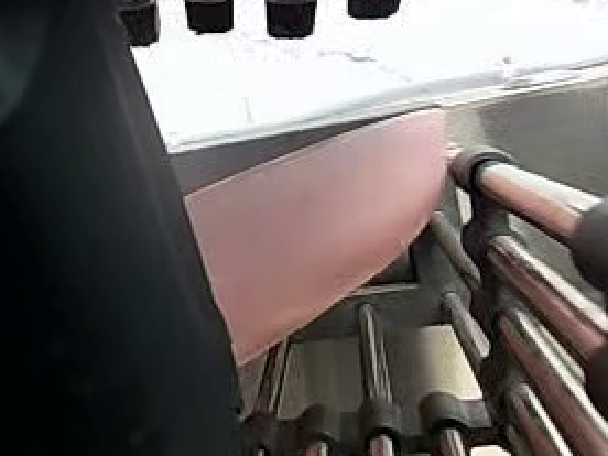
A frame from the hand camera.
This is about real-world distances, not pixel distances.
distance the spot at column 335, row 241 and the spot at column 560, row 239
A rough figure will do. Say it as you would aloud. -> Five centimetres.
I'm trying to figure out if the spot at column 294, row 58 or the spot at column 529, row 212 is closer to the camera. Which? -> The spot at column 529, row 212.
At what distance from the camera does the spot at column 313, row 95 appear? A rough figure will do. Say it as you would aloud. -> Forty centimetres.
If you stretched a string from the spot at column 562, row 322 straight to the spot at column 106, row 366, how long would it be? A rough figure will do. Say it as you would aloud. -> Seven centimetres.
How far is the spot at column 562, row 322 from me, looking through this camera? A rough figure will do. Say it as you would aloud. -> Ten centimetres.
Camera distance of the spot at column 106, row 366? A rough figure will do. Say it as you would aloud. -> Six centimetres.
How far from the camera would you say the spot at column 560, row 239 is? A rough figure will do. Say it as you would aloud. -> Ten centimetres.
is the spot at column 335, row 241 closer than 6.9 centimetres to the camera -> No.
